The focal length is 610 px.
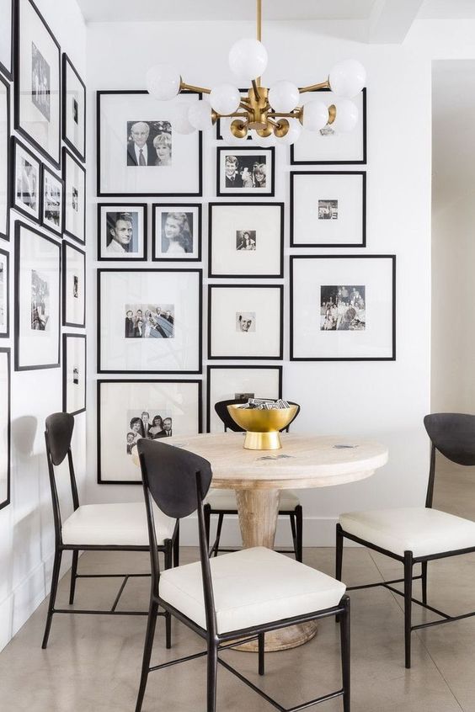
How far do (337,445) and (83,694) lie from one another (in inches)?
51.5

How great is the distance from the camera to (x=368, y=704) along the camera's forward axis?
2.03 m

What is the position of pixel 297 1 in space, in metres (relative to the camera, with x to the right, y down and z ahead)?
(0.34, -2.02, 3.46)

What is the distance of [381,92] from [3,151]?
7.67 ft

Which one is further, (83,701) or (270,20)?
(270,20)

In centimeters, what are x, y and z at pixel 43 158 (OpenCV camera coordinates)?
(-91, -92, 284)

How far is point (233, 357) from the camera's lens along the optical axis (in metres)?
3.68

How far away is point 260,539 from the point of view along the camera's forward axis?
2543mm

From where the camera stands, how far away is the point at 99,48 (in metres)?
3.69

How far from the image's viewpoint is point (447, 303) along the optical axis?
7379 mm

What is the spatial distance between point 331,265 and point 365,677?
2.26m

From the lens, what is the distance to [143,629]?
102 inches

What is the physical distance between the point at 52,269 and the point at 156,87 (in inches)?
42.7

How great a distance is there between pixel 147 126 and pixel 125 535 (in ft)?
8.10

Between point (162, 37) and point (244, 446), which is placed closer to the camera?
point (244, 446)

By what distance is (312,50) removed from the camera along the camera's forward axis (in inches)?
145

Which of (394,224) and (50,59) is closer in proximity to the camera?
(50,59)

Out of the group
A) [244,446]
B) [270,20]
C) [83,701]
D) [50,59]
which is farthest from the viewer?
[270,20]

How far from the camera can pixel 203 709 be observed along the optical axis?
6.57 ft

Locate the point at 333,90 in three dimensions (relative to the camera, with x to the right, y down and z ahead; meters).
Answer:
(0.36, -1.01, 2.30)

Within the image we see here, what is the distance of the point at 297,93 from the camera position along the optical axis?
2.27 metres

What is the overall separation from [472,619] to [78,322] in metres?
2.51

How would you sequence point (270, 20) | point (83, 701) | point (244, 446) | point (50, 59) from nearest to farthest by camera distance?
point (83, 701) < point (244, 446) < point (50, 59) < point (270, 20)
